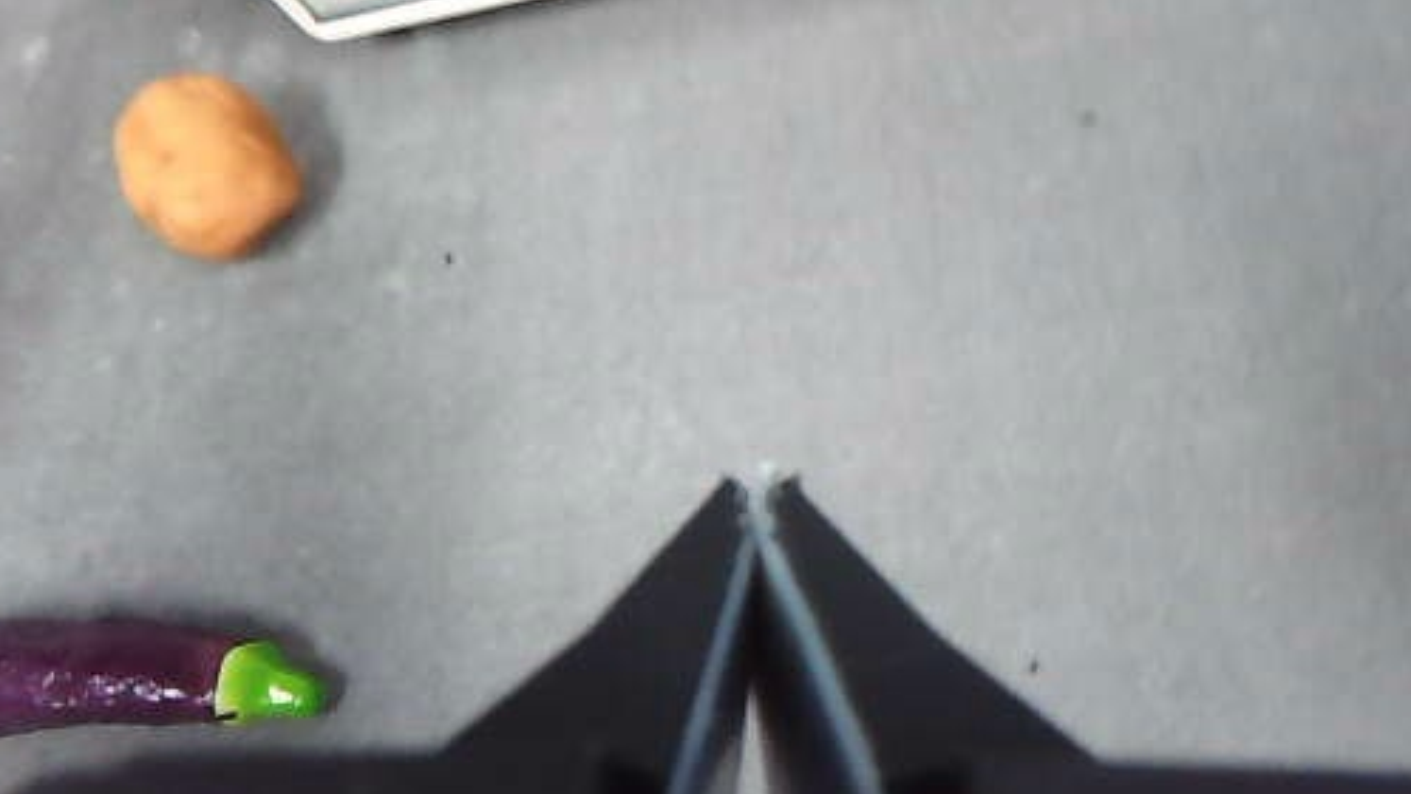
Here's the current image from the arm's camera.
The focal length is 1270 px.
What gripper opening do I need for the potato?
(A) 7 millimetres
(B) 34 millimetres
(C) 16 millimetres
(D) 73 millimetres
(D) 73 millimetres
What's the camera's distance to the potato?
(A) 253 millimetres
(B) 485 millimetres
(B) 485 millimetres
